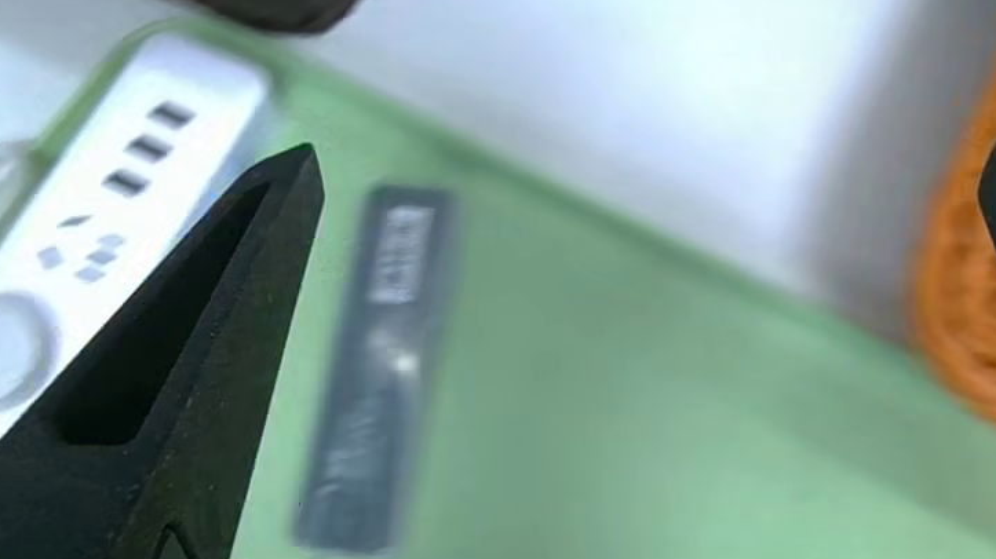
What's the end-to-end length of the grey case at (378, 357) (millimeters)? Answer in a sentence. The estimate for the length of the grey case at (378, 357) is 129 mm.
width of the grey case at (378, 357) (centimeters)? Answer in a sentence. The grey case at (378, 357) is approximately 3.1 cm in width.
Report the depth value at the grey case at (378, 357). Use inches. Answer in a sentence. Relative to the camera, the grey case at (378, 357) sits at a depth of 12.0 in.
